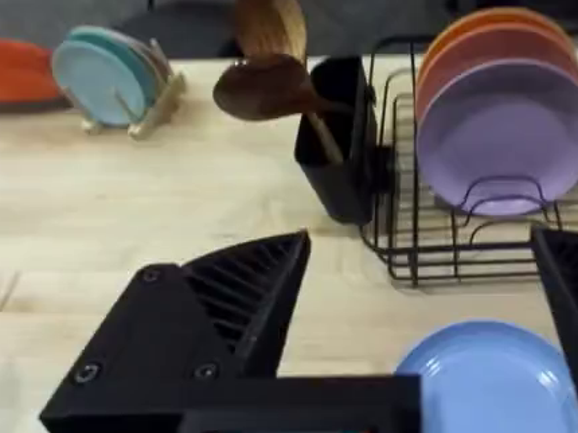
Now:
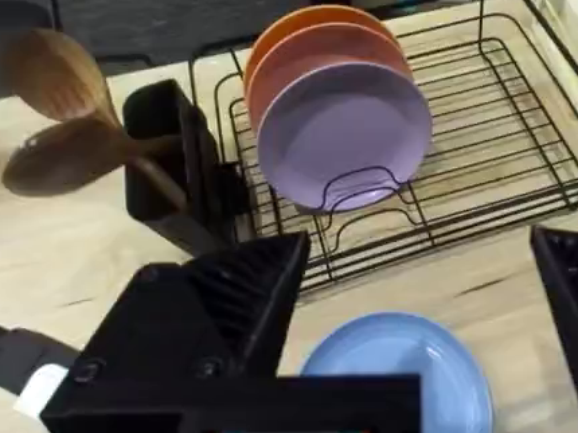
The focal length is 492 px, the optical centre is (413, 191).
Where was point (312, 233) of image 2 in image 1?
[443, 228]
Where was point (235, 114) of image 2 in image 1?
[398, 108]
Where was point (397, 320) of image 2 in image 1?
[515, 335]
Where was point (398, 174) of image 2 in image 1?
[547, 191]
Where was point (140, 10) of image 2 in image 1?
[326, 30]
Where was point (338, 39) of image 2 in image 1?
[520, 42]
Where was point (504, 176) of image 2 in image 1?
out of view
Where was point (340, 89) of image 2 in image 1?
[512, 88]
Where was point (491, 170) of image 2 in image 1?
out of view
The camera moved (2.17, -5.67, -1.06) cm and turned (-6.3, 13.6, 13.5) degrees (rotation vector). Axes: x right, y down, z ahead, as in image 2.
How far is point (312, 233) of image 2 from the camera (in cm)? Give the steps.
Match in image 1: (443, 228)
Lens distortion: small
With the camera's turn undone = (443, 228) rotated by (6.3, -13.6, -13.5) degrees = (328, 180)
Disparity in y = 180 − 233 = -53 px
Pixels from centre = 180 − 191 = -11 px
Depth = (focal length × move down − pixels from centre × move ahead) ÷ disparity = (492 × (-5.67) − (-11) × (-1.06)) ÷ (-53) = (-2789.64 − 11.66) ÷ (-53) = -2801.3 ÷ (-53) = 52.9 cm
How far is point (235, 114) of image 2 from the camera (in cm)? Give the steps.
Match in image 1: (398, 108)
Lens distortion: small
With the camera's turn undone = (398, 108) rotated by (6.3, -13.6, -13.5) degrees = (250, 67)
Disparity in y = 67 − 114 = -47 px
Pixels from centre = 67 − 191 = -124 px
Depth = (focal length × move down − pixels from centre × move ahead) ÷ disparity = (492 × (-5.67) − (-124) × (-1.06)) ÷ (-47) = (-2789.64 − 131.44) ÷ (-47) = -2921.08 ÷ (-47) = 62.2 cm
